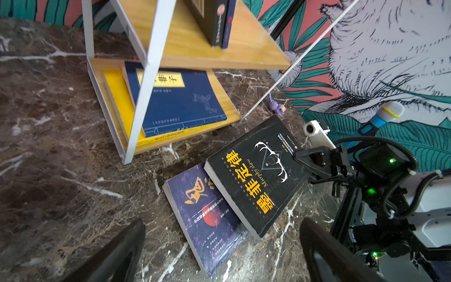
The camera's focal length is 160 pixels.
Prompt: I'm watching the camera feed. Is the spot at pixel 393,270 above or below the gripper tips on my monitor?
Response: Below

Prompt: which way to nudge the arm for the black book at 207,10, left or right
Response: Left

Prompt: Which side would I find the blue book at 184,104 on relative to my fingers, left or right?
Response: Left

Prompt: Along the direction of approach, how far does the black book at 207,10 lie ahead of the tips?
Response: 14 centimeters

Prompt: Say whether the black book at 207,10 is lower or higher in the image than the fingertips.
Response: Higher

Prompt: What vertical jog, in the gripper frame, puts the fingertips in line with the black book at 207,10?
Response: 12 centimeters up

